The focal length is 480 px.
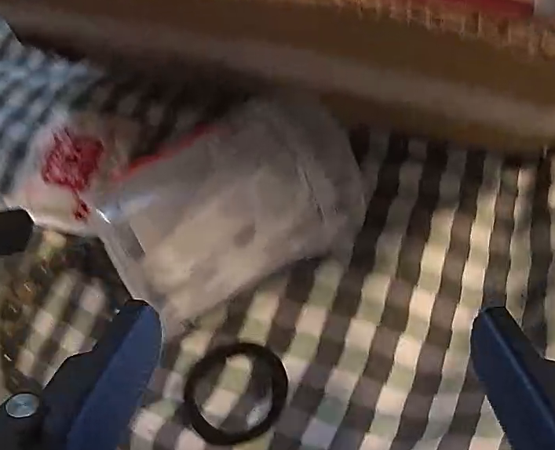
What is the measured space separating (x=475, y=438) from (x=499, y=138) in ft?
0.362

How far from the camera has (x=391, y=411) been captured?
5.92 inches

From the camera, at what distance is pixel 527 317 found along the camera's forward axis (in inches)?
6.26

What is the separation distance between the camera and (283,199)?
0.528 feet

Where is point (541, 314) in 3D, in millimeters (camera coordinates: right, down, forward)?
(93, 34, 153)

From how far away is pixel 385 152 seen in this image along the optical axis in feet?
0.688

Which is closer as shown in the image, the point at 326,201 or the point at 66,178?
the point at 326,201

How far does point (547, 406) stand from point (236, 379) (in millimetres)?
112

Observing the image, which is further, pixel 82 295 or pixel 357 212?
pixel 82 295

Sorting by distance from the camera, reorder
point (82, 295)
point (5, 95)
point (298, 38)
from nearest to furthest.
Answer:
point (298, 38) < point (82, 295) < point (5, 95)

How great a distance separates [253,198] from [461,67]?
3.13 inches

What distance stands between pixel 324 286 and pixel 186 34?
0.334ft

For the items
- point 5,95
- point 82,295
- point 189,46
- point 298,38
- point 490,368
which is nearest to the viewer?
point 490,368

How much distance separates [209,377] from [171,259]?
0.044m

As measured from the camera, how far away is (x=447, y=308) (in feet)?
0.561

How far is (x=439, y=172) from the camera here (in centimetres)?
20.3

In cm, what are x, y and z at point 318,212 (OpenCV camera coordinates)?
(1.4, -0.4, 16.4)

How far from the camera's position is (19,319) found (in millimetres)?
191

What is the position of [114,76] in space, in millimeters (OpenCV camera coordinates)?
(-92, -80, 249)

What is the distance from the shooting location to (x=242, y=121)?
6.46 inches

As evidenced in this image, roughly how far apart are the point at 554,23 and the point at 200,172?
13.0 cm

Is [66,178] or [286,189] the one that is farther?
[66,178]

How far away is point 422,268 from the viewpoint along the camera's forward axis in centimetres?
18.1
